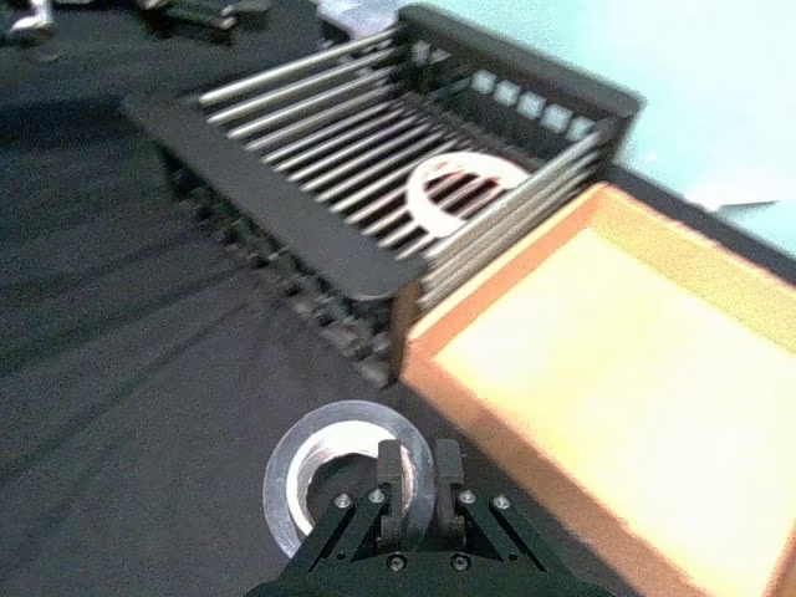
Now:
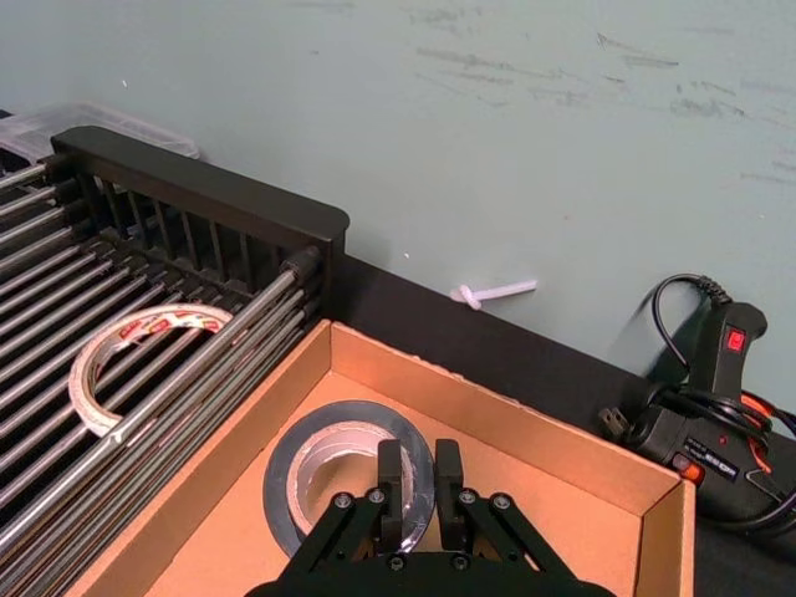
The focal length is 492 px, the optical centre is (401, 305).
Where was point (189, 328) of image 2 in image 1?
[476, 177]
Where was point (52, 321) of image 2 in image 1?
[380, 151]
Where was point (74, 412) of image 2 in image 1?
[406, 212]
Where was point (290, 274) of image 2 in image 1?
[596, 135]
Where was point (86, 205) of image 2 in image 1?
[403, 70]
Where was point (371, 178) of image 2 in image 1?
[644, 80]
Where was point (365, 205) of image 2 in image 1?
hidden
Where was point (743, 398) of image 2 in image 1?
out of view
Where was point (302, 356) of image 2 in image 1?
[581, 205]
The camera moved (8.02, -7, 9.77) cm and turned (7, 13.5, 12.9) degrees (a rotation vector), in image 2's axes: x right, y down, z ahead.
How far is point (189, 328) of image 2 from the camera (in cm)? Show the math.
In image 1: (476, 177)
Lens distortion: small
With the camera's turn undone = (476, 177) rotated by (-7, -13.5, -12.9) degrees = (337, 239)
Shift in x = 337 - 189 = 148 px
Pixels from centre = 337 - 401 = -64 px
Depth = (focal length * move right - pixels from centre * move ahead) / shift = (492 * 8.02 - (-64) * 9.77) / 148 = (3945.84 - (-625.28)) / 148 = 4571.12 / 148 = 30.9 cm
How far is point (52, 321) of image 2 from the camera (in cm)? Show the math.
In image 1: (380, 151)
Lens distortion: small
With the camera's turn undone = (380, 151) rotated by (-7, -13.5, -12.9) degrees = (235, 231)
Shift in x = 235 - 52 = 183 px
Pixels from centre = 235 - 401 = -166 px
Depth = (focal length * move right - pixels from centre * move ahead) / shift = (492 * 8.02 - (-166) * 9.77) / 183 = (3945.84 - (-1621.82)) / 183 = 5567.66 / 183 = 30.4 cm
